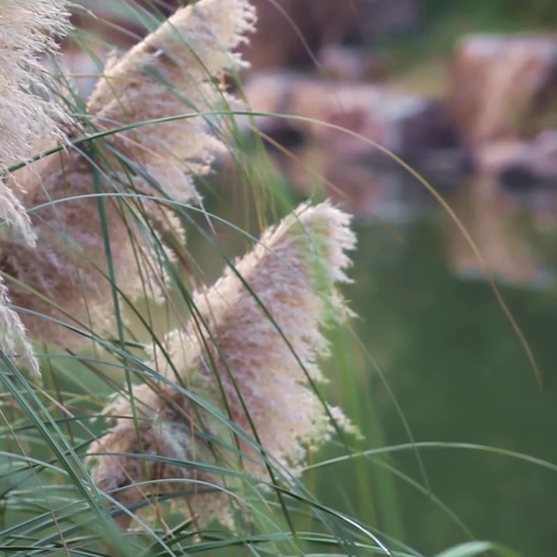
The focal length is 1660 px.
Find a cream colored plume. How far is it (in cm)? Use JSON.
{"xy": [239, 368], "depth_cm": 216.2}
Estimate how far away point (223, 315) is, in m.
2.165
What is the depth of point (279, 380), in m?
2.160
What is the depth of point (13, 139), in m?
1.982
